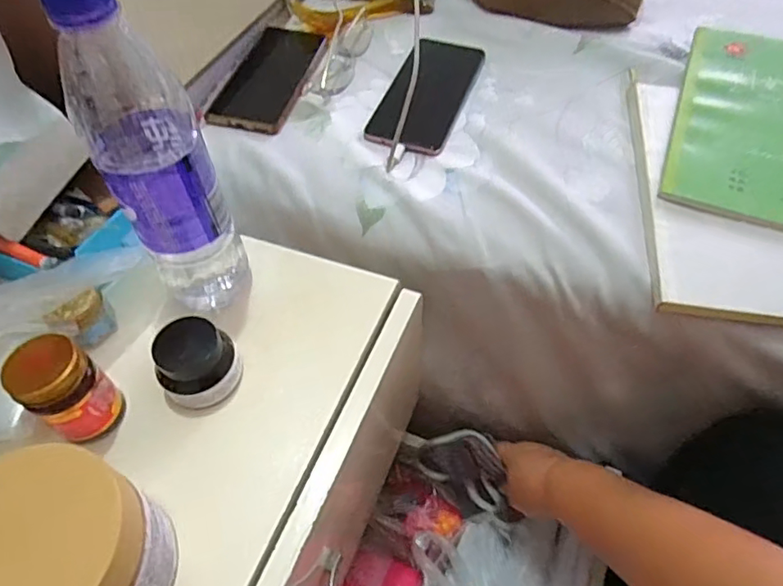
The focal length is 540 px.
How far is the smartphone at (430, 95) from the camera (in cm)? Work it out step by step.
Edge pixels: (458, 44), (406, 150)
True size parallel to the image plane ~ 11.5 cm
Apparent size = sqrt((458 - 406)**2 + (150 - 44)**2) = 118 px
Depth = focal length * true size / apparent size = 540 * 11.5 / 118 = 52.6 cm
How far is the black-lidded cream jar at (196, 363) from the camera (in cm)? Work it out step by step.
Edge pixels: (196, 316), (196, 410)
True size parallel to the image plane ~ 6.2 cm
Apparent size = 410 - 316 = 94 px
Depth = focal length * true size / apparent size = 540 * 6.2 / 94 = 35.6 cm
